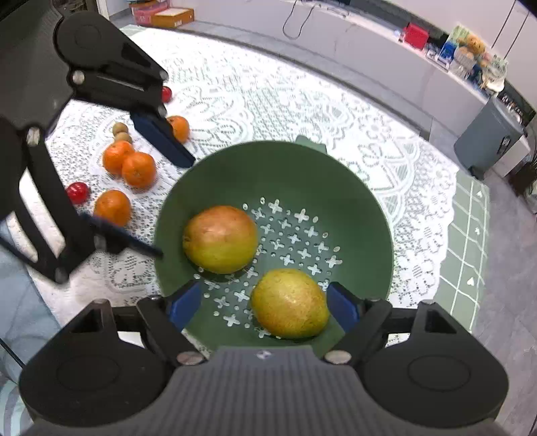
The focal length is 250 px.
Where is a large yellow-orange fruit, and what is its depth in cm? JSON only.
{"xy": [221, 236], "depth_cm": 21.1}
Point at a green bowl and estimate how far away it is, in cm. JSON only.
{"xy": [321, 223], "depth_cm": 27.8}
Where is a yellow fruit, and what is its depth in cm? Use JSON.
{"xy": [288, 302], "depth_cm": 18.8}
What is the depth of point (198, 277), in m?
0.246
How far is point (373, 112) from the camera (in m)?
0.400
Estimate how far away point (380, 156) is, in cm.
35.2
